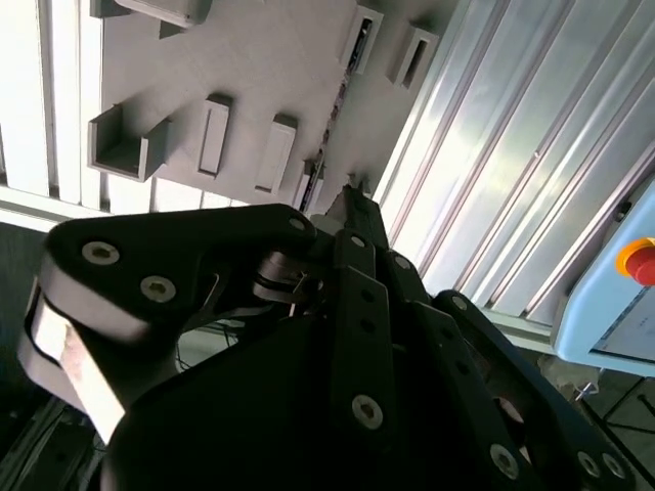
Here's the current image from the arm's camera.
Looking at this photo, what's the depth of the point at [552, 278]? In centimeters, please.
Its depth is about 37.2 centimeters.
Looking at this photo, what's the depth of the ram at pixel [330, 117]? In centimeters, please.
Its depth is about 28.2 centimeters.
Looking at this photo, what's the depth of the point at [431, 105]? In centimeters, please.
Its depth is about 28.8 centimeters.
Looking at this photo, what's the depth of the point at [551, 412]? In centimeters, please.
Its depth is about 9.2 centimeters.
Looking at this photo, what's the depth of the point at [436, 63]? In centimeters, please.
Its depth is about 27.2 centimeters.
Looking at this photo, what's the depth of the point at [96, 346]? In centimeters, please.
Its depth is about 7.2 centimeters.
